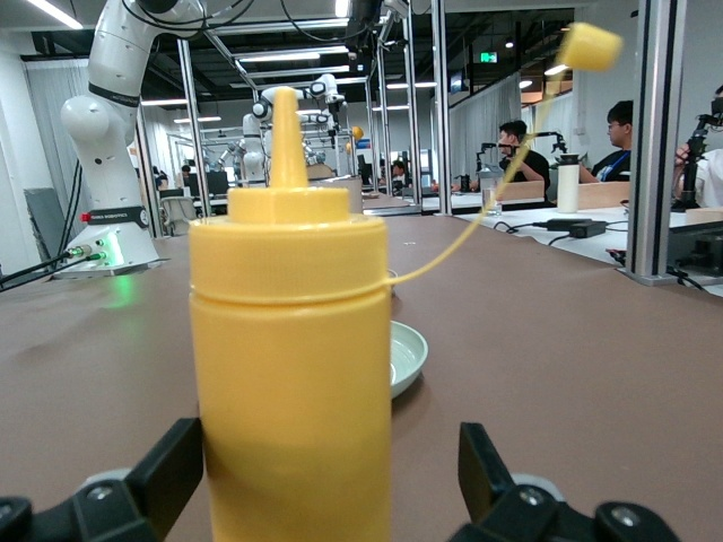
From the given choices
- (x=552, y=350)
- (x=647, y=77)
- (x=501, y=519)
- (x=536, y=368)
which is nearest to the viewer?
(x=501, y=519)

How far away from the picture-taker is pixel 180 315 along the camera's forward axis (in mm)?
633

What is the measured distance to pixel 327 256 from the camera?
0.116m

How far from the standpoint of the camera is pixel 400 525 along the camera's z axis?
0.729ft

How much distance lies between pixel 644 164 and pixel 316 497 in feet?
2.188

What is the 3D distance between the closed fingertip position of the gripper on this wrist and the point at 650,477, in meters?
0.197

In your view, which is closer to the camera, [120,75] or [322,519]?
[322,519]

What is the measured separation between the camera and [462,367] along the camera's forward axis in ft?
1.306

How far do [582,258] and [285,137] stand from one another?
32.02 inches

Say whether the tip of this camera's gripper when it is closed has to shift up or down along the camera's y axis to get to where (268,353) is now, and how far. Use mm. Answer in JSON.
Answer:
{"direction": "up", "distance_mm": 38}

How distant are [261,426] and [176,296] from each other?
69.4cm

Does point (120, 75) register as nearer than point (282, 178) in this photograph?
No

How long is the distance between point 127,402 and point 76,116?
32.16 inches

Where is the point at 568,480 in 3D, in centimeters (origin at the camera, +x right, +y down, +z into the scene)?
(11.6, 11.8, 24.6)

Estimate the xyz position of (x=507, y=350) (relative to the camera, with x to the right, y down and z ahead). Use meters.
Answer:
(0.141, 0.076, 0.428)

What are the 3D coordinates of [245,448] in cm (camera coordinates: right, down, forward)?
(-3.4, 5.1, 12.6)

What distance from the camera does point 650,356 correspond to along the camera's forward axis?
39.2 centimetres

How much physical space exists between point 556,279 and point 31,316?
831 mm

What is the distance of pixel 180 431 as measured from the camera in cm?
13.6

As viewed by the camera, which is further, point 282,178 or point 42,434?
point 42,434

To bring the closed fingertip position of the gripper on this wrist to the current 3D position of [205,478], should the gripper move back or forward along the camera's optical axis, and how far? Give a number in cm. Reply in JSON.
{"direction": "forward", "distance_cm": 10.2}

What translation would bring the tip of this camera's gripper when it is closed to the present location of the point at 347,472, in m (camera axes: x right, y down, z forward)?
(0.006, 0.000, -0.033)

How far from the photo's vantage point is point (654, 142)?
0.593m

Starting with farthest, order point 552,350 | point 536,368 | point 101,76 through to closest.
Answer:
point 101,76 → point 552,350 → point 536,368

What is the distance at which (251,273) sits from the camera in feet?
0.373

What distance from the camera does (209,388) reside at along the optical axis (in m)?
0.130

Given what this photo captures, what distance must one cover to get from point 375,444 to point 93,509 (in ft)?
0.249
